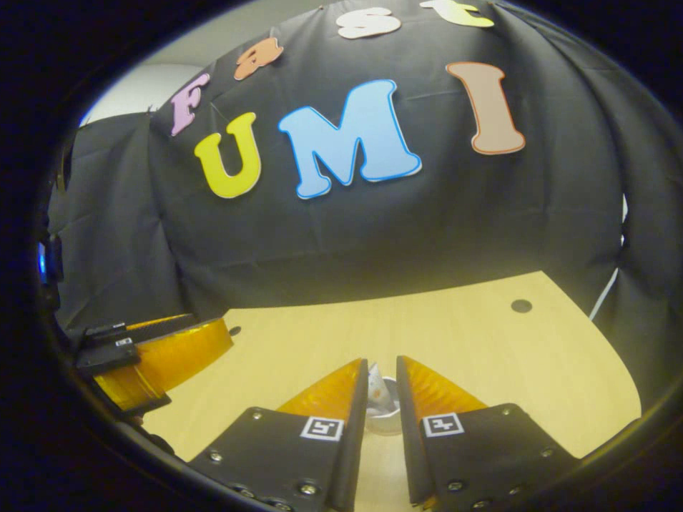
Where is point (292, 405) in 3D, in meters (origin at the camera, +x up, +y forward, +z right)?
(-0.078, 0.084, -0.027)

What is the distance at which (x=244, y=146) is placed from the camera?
1.876ft

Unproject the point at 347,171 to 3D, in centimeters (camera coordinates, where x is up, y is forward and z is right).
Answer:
(23.4, 52.4, 1.0)

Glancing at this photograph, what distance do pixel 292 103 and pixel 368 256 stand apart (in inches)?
20.99

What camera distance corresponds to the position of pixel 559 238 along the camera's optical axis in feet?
1.35

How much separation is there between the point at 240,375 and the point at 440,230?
651mm

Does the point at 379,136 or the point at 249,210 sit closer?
the point at 379,136

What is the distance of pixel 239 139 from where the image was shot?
1.856 feet

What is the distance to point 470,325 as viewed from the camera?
0.42 meters

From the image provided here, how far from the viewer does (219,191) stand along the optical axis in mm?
666

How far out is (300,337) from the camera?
567 millimetres

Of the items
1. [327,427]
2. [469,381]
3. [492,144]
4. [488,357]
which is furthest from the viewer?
[492,144]

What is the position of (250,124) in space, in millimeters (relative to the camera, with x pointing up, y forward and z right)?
(432, 534, -287)

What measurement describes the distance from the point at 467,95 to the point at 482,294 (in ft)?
1.92

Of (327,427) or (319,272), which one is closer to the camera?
(327,427)

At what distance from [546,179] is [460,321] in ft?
1.57

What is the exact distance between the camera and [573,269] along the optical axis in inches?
15.76

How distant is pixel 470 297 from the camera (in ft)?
1.68

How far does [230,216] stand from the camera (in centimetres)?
69.6

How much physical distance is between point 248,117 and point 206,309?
853 mm

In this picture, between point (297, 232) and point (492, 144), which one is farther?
point (297, 232)

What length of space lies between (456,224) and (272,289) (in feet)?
2.11

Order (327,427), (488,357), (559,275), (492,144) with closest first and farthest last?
(327,427)
(488,357)
(492,144)
(559,275)
